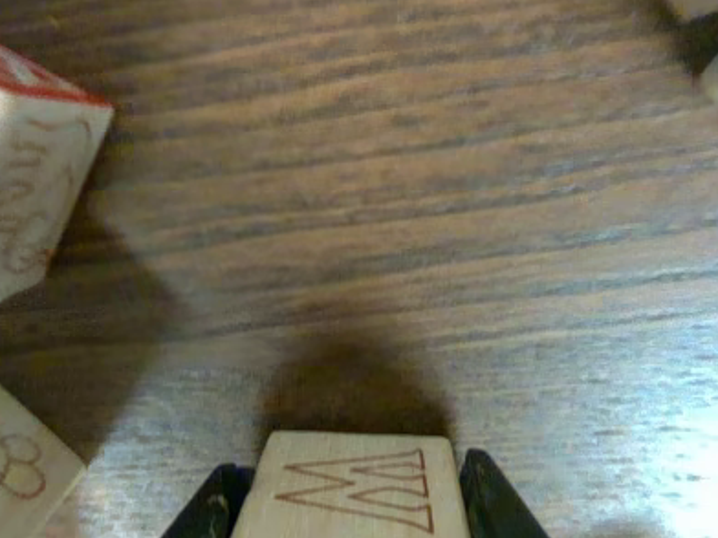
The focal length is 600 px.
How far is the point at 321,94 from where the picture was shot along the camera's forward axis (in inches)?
3.76

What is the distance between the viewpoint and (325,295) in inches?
4.01

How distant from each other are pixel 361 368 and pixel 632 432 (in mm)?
49

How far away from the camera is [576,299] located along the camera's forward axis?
0.101 m

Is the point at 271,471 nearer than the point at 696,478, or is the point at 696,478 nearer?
the point at 271,471

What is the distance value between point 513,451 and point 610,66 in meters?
0.066

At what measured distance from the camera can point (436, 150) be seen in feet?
0.318

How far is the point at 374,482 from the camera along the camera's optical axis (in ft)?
0.278

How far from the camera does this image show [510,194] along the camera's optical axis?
0.322ft

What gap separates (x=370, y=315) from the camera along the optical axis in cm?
10.2

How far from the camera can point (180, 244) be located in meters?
0.101

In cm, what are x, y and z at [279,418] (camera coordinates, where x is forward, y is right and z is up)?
(10.6, -1.4, -2.7)

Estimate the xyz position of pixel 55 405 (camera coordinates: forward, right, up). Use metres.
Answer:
(0.106, -0.056, -0.025)

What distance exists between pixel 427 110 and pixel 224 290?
4.5 centimetres

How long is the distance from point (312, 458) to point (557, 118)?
0.216 feet

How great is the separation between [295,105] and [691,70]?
0.202 feet

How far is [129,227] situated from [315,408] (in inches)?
1.78

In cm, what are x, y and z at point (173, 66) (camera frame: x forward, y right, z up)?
(9.5, -3.0, 3.2)

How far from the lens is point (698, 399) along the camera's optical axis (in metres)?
0.104
